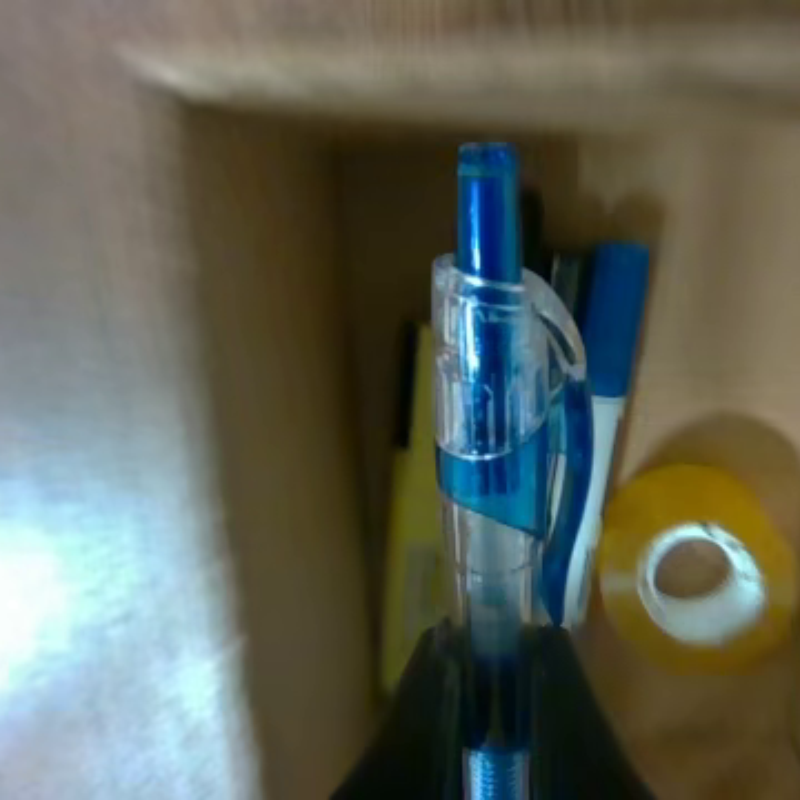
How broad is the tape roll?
2.1 inches
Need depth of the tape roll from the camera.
8.0 inches
